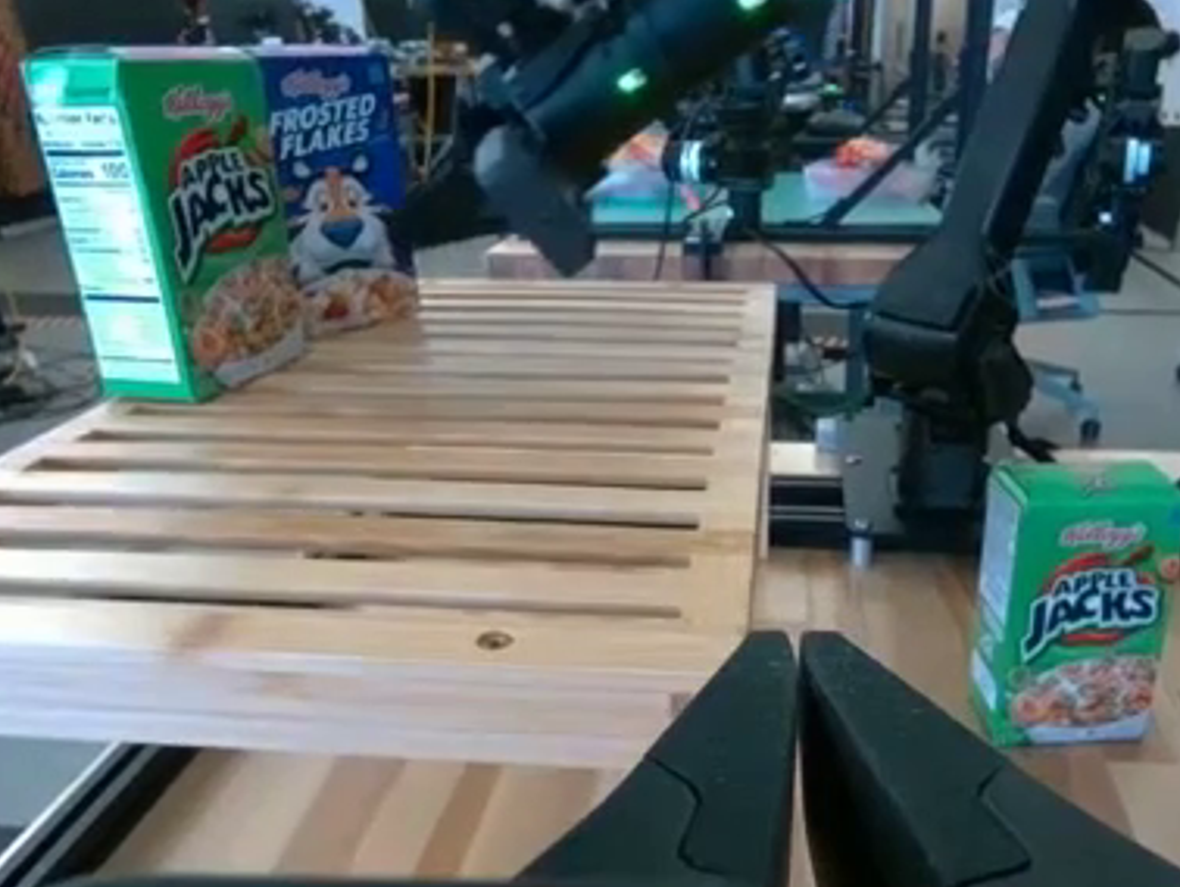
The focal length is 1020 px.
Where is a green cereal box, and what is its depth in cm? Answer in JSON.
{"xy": [1084, 523], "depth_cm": 41.9}
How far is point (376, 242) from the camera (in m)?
0.482
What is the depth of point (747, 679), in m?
0.091
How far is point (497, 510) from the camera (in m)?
0.294
